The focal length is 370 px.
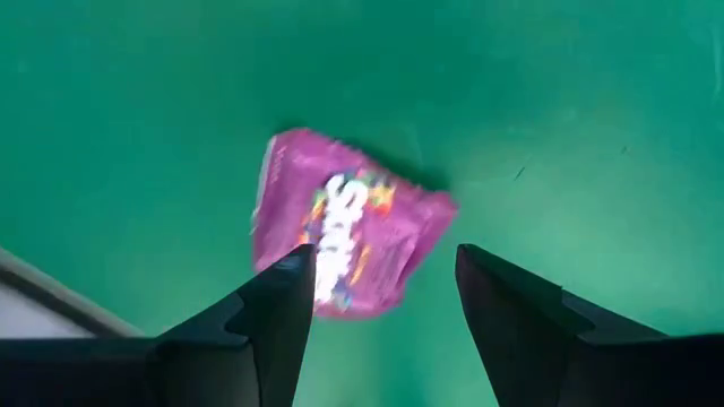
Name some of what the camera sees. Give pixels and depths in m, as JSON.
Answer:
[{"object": "magenta packet", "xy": [344, 222], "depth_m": 0.133}]

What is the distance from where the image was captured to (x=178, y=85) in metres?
0.131

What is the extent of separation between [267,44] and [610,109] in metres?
0.115

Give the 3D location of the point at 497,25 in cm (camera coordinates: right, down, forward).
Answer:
(4.2, -5.4, 11.1)

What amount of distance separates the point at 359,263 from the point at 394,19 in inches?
3.37

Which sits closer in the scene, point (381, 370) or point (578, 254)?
point (578, 254)

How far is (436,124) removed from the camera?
12.8cm

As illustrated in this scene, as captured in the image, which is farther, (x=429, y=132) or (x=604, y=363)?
(x=429, y=132)

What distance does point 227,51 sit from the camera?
0.405 ft

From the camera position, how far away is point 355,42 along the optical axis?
0.385ft

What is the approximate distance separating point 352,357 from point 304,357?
0.085 feet

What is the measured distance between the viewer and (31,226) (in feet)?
0.556

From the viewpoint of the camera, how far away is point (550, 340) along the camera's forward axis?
6.5cm

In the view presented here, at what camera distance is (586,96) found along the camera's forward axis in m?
0.119

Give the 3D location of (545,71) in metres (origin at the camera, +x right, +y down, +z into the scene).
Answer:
(0.059, -0.041, 0.116)

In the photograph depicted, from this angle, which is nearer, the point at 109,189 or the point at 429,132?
the point at 429,132

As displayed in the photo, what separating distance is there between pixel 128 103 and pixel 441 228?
0.412 ft

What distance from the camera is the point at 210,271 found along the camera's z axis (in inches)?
6.89
